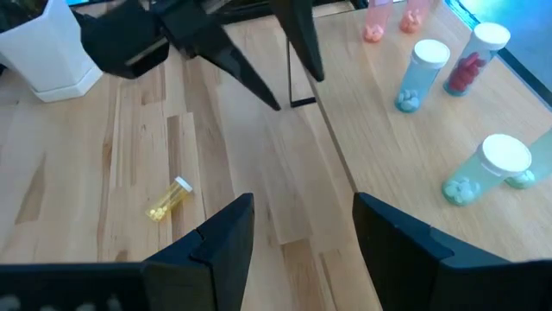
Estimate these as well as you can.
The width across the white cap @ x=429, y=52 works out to 2.6 cm.
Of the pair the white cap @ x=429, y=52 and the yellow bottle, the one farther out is the yellow bottle.
